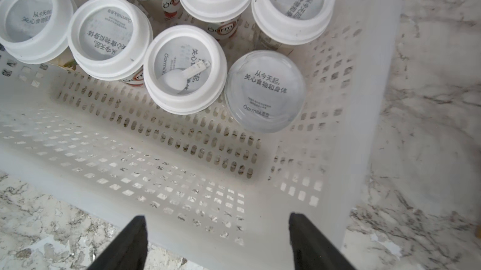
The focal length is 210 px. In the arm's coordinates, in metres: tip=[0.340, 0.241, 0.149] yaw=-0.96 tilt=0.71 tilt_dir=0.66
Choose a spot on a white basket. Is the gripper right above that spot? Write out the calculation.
White basket: at (217, 182)
Where the gripper would land: (218, 200)
Offset right in the picture ≈ -0.003 m
Offset up in the picture ≈ 0.012 m
Picture right, in the arm's axes = (cos(yaw), sin(yaw)) = (cos(-0.96), sin(-0.96)) = (0.574, -0.819)
Picture up, in the arm's axes = (-sin(yaw), cos(yaw)) = (0.819, 0.574)
Move = offset right · picture right + offset up · picture up = -0.003 · (0.574, -0.819) + 0.012 · (0.819, 0.574) = (0.008, 0.009) m
Target = tip + move = (0.340, 0.241) + (0.008, 0.009) = (0.348, 0.250) m
Length of the move = √(0.008² + 0.009²) = 0.012 m
Lined up (within 0.02 m)? 0.012 < 0.02, so yes
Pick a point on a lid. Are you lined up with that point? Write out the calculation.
Lid: at (264, 92)
Where the gripper would land: (218, 200)
Offset right in the picture ≈ 0.042 m
Offset up in the picture ≈ 0.088 m
Picture right, in the arm's axes = (cos(yaw), sin(yaw)) = (cos(-0.96), sin(-0.96)) = (0.574, -0.819)
Picture up, in the arm's axes = (-sin(yaw), cos(yaw)) = (0.819, 0.574)
Move = offset right · picture right + offset up · picture up = 0.042 · (0.574, -0.819) + 0.088 · (0.819, 0.574) = (0.096, 0.016) m
Target = tip + move = (0.340, 0.241) + (0.096, 0.016) = (0.436, 0.257) m
Length of the move = √(0.096² + 0.016²) = 0.097 m
Lined up (within 0.02 m)? 0.097 ≥ 0.02, so no
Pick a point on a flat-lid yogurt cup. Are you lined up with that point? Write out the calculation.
Flat-lid yogurt cup: at (109, 32)
Where the gripper would land: (218, 200)
Offset right in the picture ≈ -0.093 m
Offset up in the picture ≈ 0.130 m
Picture right, in the arm's axes = (cos(yaw), sin(yaw)) = (cos(-0.96), sin(-0.96)) = (0.574, -0.819)
Picture up, in the arm's axes = (-sin(yaw), cos(yaw)) = (0.819, 0.574)
Move = offset right · picture right + offset up · picture up = -0.093 · (0.574, -0.819) + 0.130 · (0.819, 0.574) = (0.053, 0.151) m
Target = tip + move = (0.340, 0.241) + (0.053, 0.151) = (0.393, 0.392) m
Length of the move = √(0.053² + 0.151²) = 0.160 m
Lined up (within 0.02 m)? 0.160 ≥ 0.02, so no
